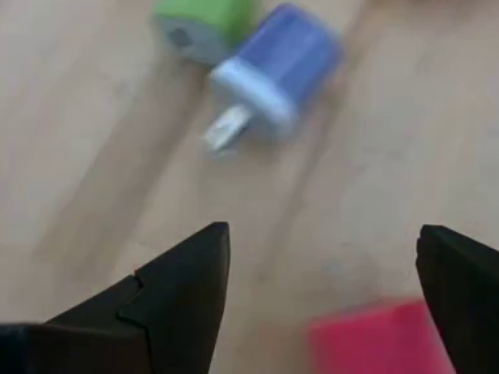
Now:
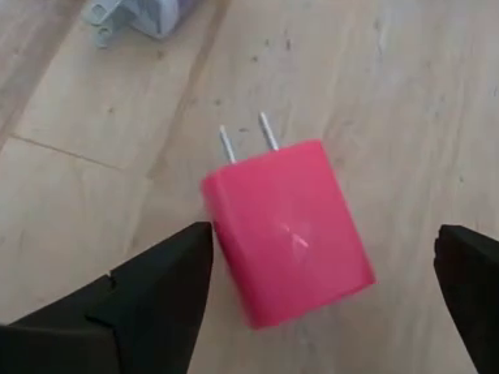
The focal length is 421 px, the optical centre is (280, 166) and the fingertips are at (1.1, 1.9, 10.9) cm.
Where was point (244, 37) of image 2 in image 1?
[353, 142]
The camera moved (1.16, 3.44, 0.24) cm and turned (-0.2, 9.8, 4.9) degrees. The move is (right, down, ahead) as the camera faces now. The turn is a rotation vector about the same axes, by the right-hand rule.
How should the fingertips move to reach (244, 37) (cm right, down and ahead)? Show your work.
Same point in image 1: (353, 142)
Lens distortion: small
Corrected for the turn = (353, 142) rotated by (0.2, -9.8, -4.9) degrees = (278, 138)
Shift in y = 138 - 37 = 101 px
Pixels from centre = 138 - 166 = -28 px
Depth = (focal length · move down - pixels from centre · move ahead) / shift = (421 · 3.44 - (-28) · 0.24) / 101 = (1448.24 - (-6.72)) / 101 = 1454.96 / 101 = 14.4 cm
Right of the camera = (x - centre x) · depth / focal length = (244 - 280) · 14.4 / 421 = -1.2 cm
Down from the camera = (y - centre y) · depth / focal length = (37 - 166) · 14.4 / 421 = -4.4 cm
From the fingertips = (right, down, depth) - fingertips = (-1.2, -4.4, 14.4) - (1.1, 1.9, 10.9) = (-2.3, -6.3, 3.5) cm
Between the fingers? no
